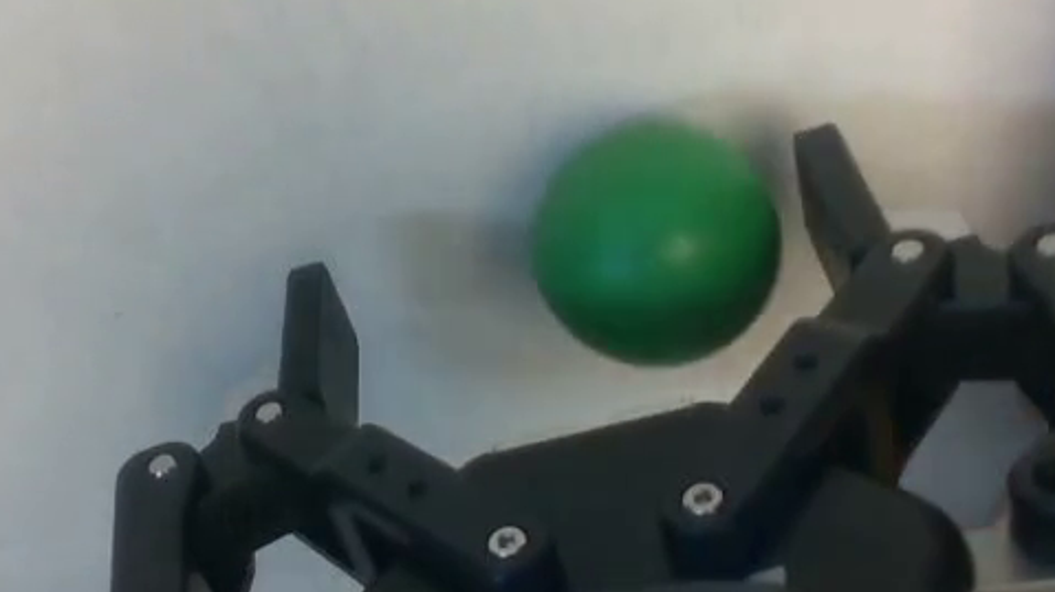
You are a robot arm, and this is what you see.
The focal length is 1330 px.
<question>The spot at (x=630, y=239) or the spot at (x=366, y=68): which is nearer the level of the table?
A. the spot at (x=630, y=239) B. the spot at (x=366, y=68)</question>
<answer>B</answer>
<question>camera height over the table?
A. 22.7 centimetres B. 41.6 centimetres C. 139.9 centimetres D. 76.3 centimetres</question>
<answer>A</answer>
